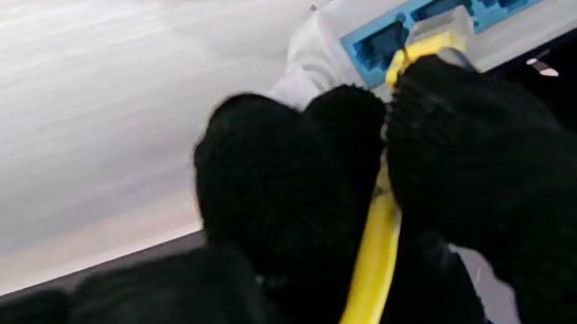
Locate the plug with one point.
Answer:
[435,35]

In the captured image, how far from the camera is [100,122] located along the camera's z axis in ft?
0.86

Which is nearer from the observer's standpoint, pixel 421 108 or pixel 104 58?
pixel 421 108

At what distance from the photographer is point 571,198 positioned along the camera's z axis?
64 mm

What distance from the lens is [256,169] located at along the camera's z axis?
95mm

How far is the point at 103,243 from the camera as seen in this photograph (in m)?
0.42

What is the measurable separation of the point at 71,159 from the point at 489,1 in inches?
8.59

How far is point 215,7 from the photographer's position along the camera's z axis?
0.22 m

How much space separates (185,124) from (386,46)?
0.594 ft

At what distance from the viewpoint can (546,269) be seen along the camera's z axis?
63 mm

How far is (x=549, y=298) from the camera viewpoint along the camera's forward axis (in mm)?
62

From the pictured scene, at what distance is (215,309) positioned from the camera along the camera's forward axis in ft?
0.23

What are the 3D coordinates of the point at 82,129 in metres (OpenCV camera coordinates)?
(-0.085, -0.014, 0.263)

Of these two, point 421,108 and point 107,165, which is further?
point 107,165

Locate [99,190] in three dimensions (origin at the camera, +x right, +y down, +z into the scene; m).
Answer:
(-0.102, 0.016, 0.341)

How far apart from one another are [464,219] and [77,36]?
160 mm

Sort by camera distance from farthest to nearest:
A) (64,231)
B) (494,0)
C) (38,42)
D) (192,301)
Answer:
(64,231) > (38,42) > (494,0) > (192,301)
